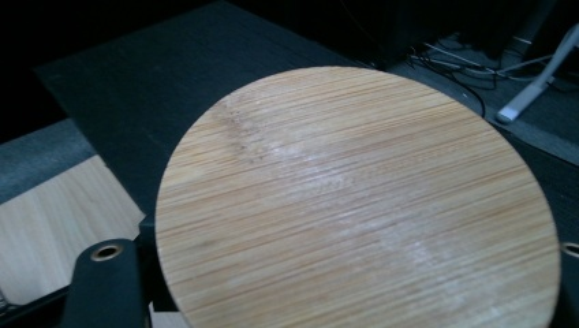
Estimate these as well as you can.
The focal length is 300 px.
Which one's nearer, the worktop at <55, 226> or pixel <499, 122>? The worktop at <55, 226> sits closer.
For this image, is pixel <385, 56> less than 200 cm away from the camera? Yes.
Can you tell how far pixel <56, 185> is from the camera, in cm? Around 43.5 cm.
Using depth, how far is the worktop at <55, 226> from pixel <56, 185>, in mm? Roughly 75 mm in a straight line.
